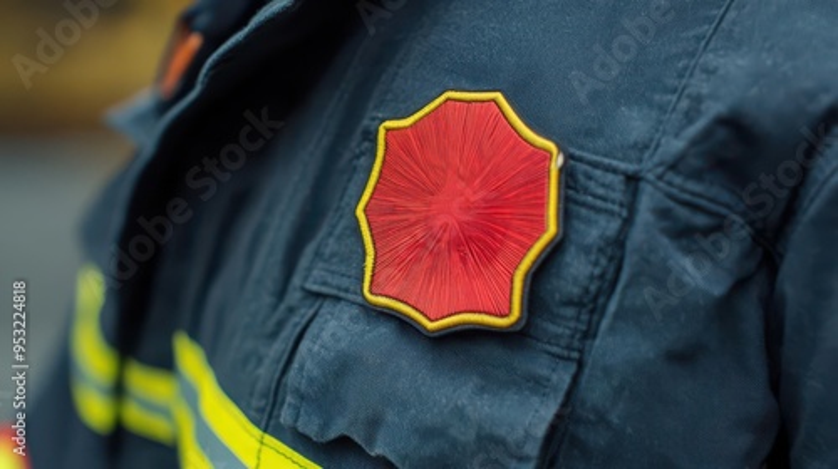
the red badge located at x=458, y=213 measured width:
7.5 cm
the yellow border of patch located at x=527, y=260 aperture needed:
7.3 cm
the yellow border of patch located at x=527, y=260 ↔ the red badge located at x=458, y=213 distance:
3.6 cm
